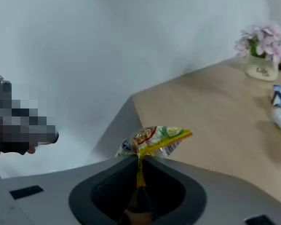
Prompt: Compare the depth of the yellow snack packet at (152, 139) and the surface at (163, 101). Which is farther?
Response: The surface at (163, 101), by depth.

Prompt: Tell me the distance from the viewpoint to the surface at (70, 57).
Response: I'd estimate 31.7 cm.

Prompt: What is the distance between the camera and the surface at (56, 42)?
Response: 27.7 cm from the camera.

Prompt: Estimate how far the surface at (192, 154) lies from the yellow snack packet at (152, 139) in the physical scene.
Response: Best guess: 12.6 cm.

Prompt: how far is it the surface at (70, 57) to the surface at (189, 157)
Response: approx 45.0 cm

Prompt: How far from the camera would you say the surface at (192, 154) is?
Response: The surface at (192, 154) sits about 19.0 cm away.

Prompt: Compute the depth of the surface at (189, 157) in camera coordinates.
Response: The camera is 18.9 cm from the surface at (189, 157).

Prompt: Estimate depth: the surface at (90, 105).
Response: 43.2 cm or so.

